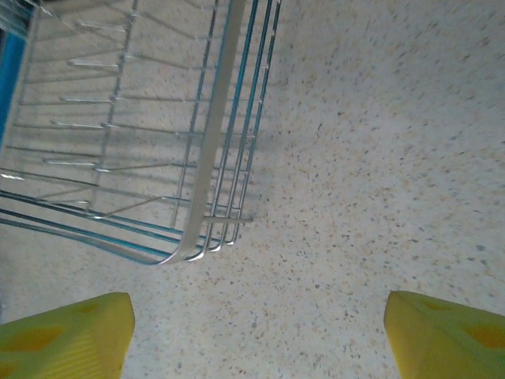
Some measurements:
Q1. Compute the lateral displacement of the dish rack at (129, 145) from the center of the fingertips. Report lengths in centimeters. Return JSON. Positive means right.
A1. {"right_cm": -14.2}

